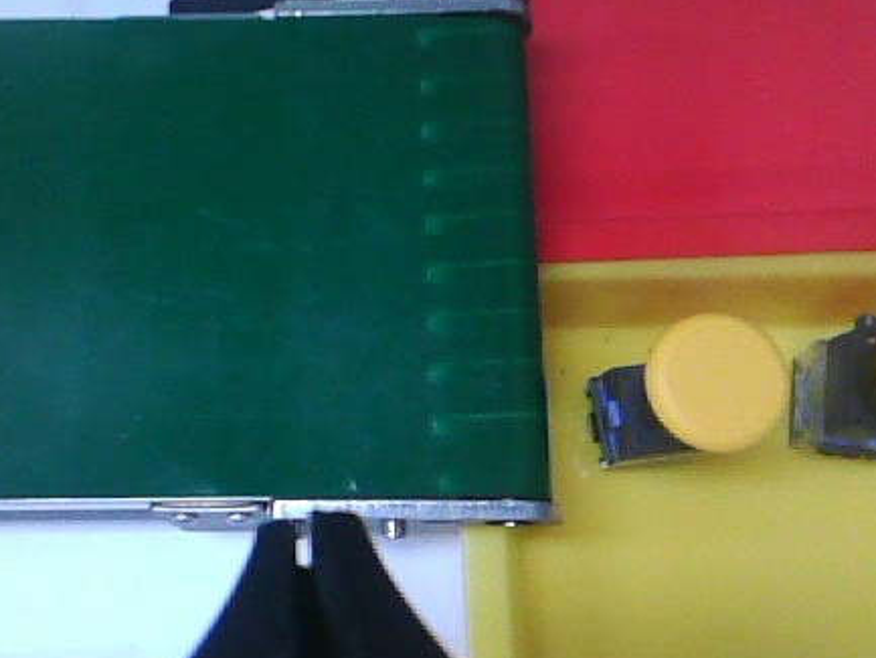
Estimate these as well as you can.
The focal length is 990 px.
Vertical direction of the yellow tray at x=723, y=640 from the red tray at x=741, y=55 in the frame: down
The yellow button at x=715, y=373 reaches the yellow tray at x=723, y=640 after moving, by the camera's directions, 2cm to the right, 9cm down and 5cm forward.
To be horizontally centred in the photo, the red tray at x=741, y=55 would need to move left.
